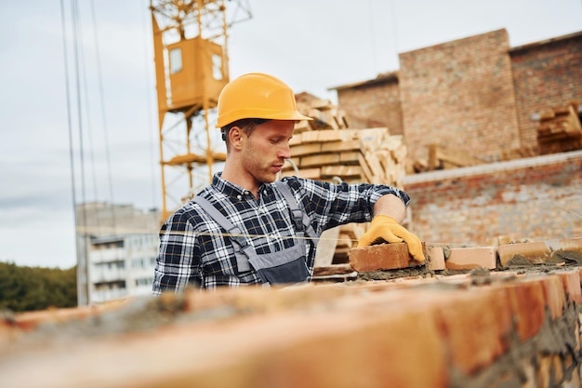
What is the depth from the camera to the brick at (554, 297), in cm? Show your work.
Edge pixels: (550, 275), (558, 317)
True size parallel to the image plane: about 11.5 cm
Size in pixels = sqrt((558 - 550)^2 + (317 - 275)^2) = 43 px
Focal length: about 540 px
Distance from the camera = focal length * true size / size in pixels = 540 * 11.5 / 43 = 144.4 cm
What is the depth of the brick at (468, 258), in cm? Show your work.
Edge pixels: (445, 259), (496, 257)
True size parallel to the image plane: about 24.5 cm
Size in pixels = sqrt((496 - 445)^2 + (259 - 257)^2) = 51 px
Distance from the camera = focal length * true size / size in pixels = 540 * 24.5 / 51 = 259.4 cm
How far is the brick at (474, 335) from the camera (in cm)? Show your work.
Edge pixels: (469, 289), (469, 373)
True size parallel to the image plane: about 14.6 cm
Size in pixels = 373 - 289 = 84 px
Distance from the camera = focal length * true size / size in pixels = 540 * 14.6 / 84 = 93.9 cm
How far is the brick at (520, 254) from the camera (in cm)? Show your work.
Edge pixels: (498, 256), (550, 251)
True size parallel to the image plane: about 25.6 cm
Size in pixels = sqrt((550 - 498)^2 + (256 - 251)^2) = 52 px
Distance from the camera = focal length * true size / size in pixels = 540 * 25.6 / 52 = 265.8 cm
